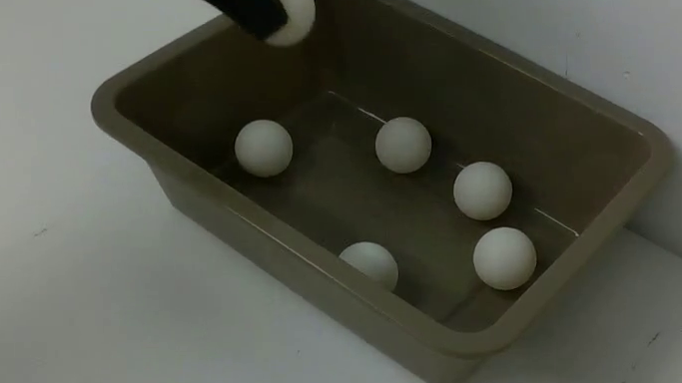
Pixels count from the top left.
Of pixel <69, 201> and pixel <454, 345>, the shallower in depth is pixel <454, 345>.
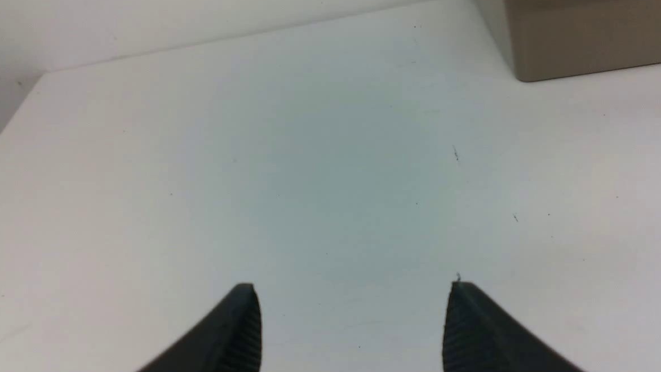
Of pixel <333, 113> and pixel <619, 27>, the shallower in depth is pixel <619, 27>.
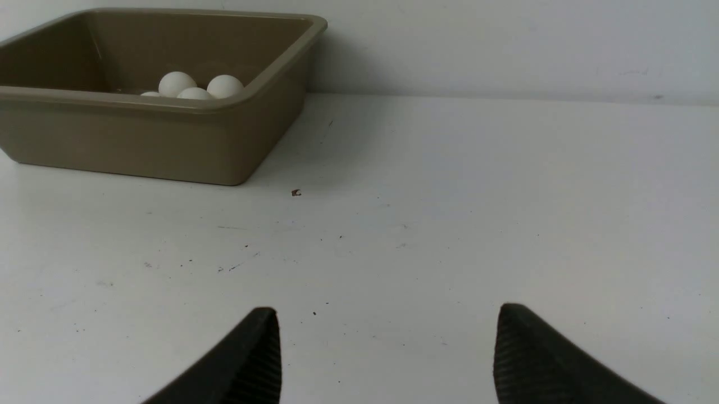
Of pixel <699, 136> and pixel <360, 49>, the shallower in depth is pixel <699, 136>.
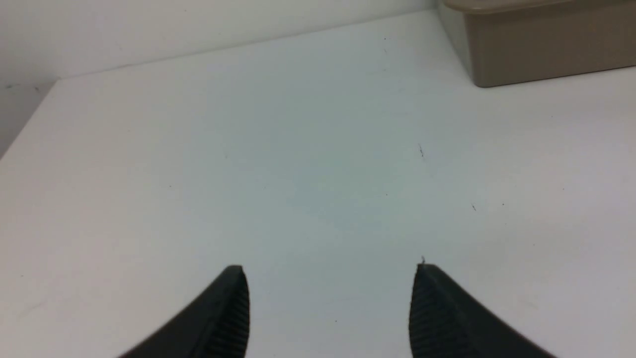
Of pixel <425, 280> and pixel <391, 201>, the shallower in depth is pixel <425, 280>.
